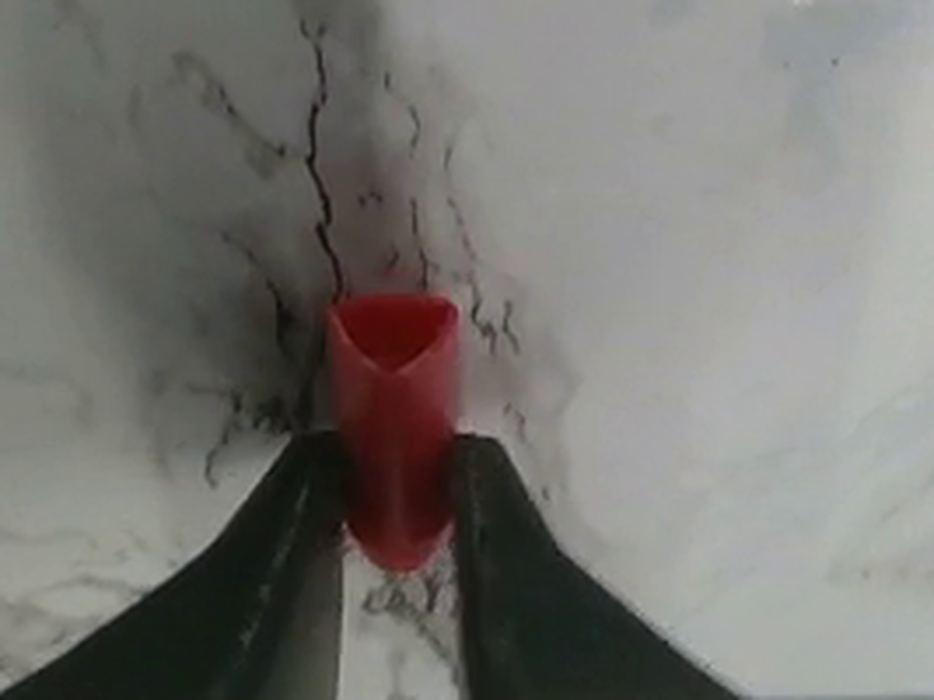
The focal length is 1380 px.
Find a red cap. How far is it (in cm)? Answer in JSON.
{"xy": [393, 344], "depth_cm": 13.4}
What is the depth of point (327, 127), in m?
0.130
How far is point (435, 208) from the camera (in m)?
0.139
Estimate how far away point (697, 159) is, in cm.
14.3
